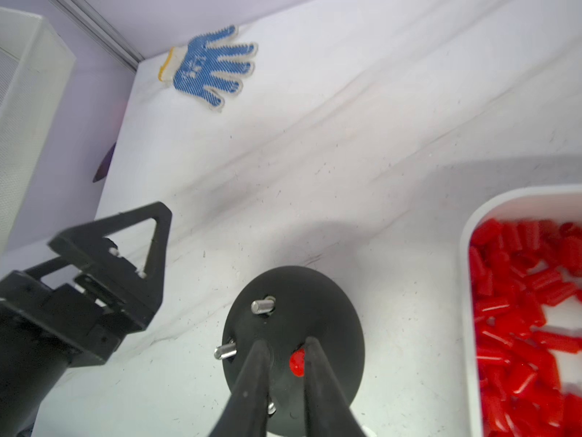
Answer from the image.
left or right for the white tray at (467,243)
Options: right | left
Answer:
right
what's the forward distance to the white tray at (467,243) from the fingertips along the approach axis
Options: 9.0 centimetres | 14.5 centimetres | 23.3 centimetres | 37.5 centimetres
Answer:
9.0 centimetres
